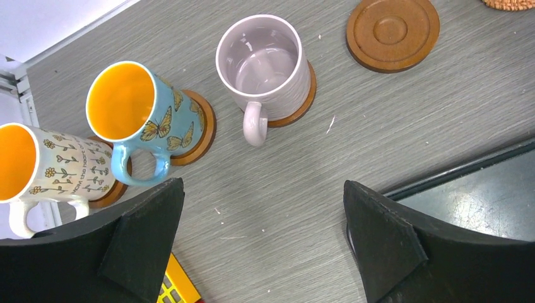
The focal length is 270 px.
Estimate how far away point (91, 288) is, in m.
0.073
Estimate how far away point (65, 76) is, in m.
0.456
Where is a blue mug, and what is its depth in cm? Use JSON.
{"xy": [170, 121], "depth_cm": 29.4}
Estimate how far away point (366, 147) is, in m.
0.335
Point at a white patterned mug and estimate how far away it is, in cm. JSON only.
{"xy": [54, 163], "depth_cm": 29.8}
